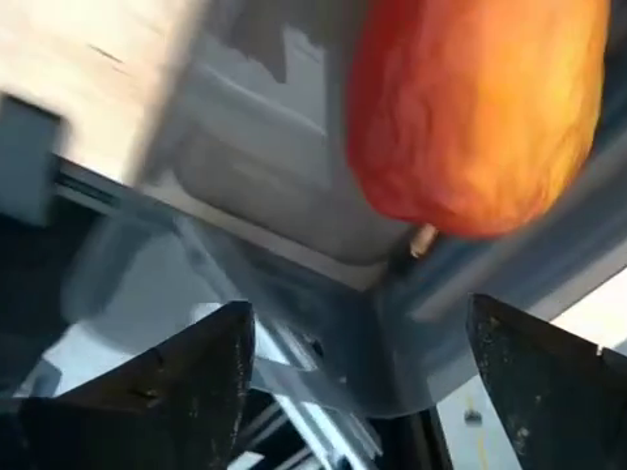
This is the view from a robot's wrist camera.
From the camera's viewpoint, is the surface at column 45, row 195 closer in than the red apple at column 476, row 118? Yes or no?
No.
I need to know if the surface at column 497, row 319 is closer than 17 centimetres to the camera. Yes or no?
Yes.
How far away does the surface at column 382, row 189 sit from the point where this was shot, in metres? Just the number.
0.115
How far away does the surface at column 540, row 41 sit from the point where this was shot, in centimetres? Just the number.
8.1
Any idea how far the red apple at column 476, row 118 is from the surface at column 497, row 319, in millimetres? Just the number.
44
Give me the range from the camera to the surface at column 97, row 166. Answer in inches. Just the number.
7.1
